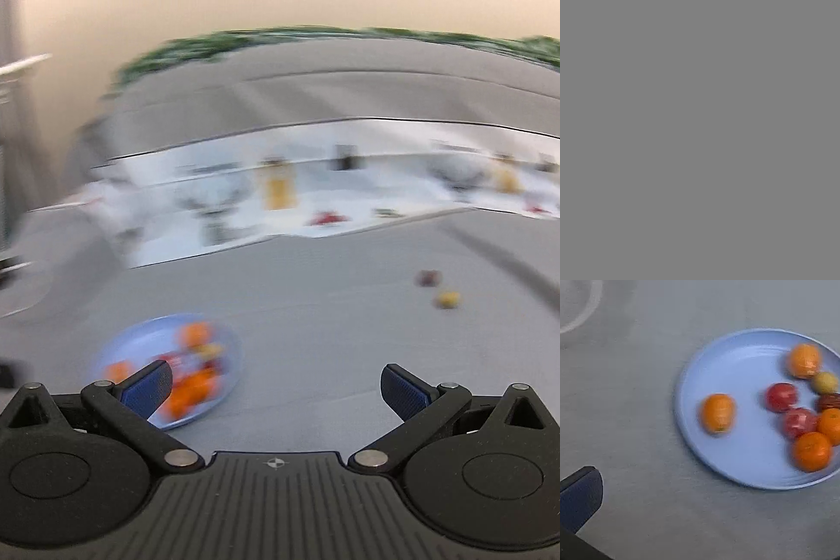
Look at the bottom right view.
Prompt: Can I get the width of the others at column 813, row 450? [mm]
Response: About 38 mm

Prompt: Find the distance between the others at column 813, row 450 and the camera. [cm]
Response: About 32.4 cm

